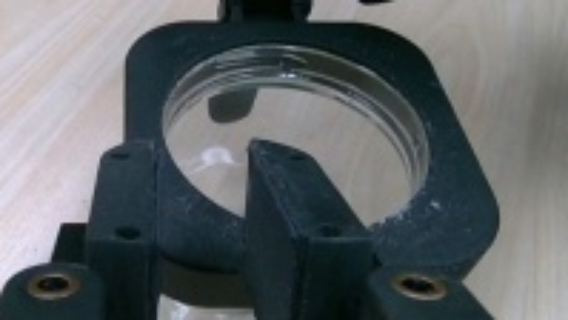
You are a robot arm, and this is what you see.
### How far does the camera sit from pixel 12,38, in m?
0.27 m.

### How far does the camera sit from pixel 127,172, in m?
0.10 m.

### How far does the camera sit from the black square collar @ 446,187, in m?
0.14 m.

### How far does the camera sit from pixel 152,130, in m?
0.14 m.

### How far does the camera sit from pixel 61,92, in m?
0.25 m.

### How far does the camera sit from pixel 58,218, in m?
0.21 m.

